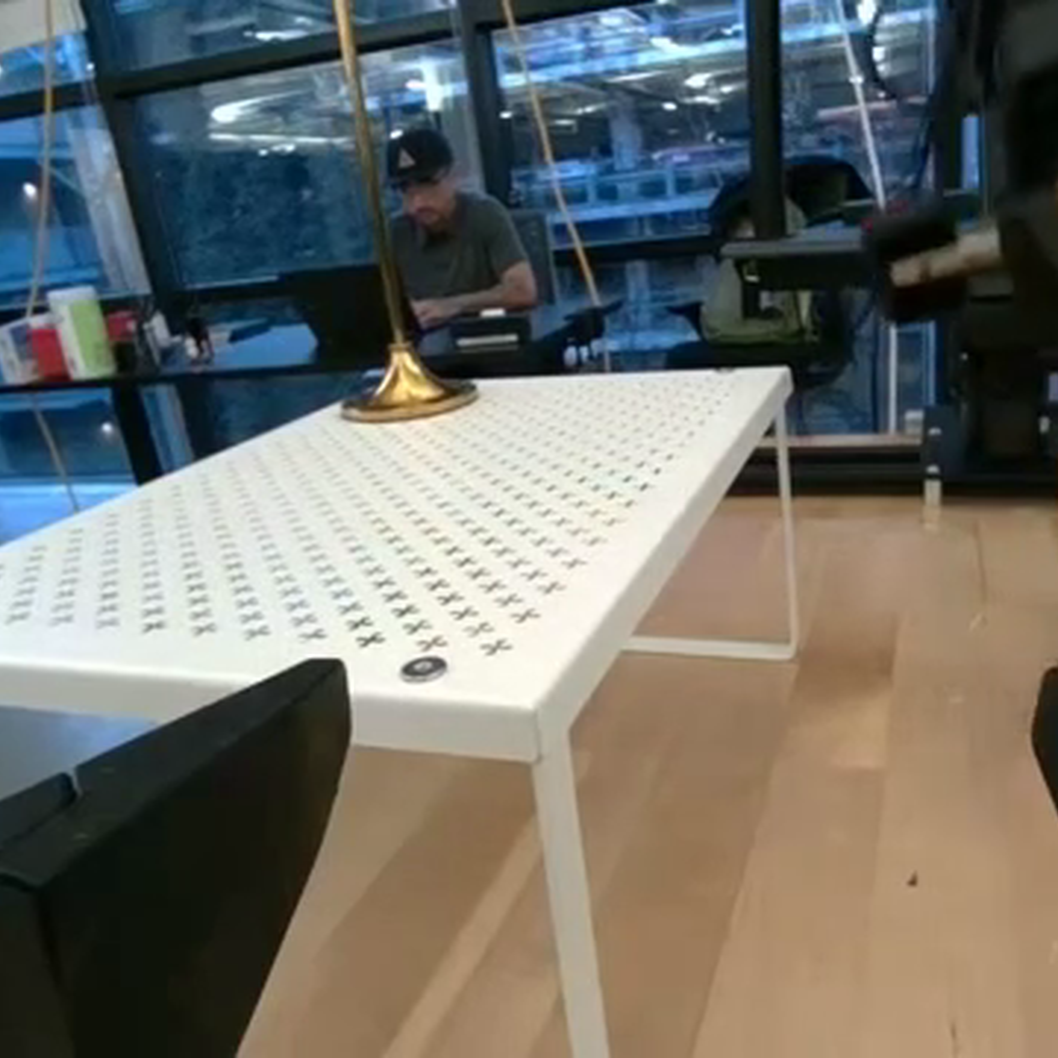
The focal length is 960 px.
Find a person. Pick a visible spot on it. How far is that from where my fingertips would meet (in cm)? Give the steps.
Where the fingertips would meet: at (687, 705), depth ≈ 11.0 cm
Person: at (445, 242), depth ≈ 280.2 cm
Forward = object depth − fingertip depth = 280.2 − 11.0 = 269.2 cm
Right of the fingertips ≈ -46.5 cm
Down from the fingertips ≈ -89.2 cm
Total distance = √(forward² + right² + down²) = √(269.2² + (-46.5)² + (-89.2)²) = 287.4 cm
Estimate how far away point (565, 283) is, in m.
3.138
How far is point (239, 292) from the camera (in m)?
3.529
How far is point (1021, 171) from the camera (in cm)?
41.2
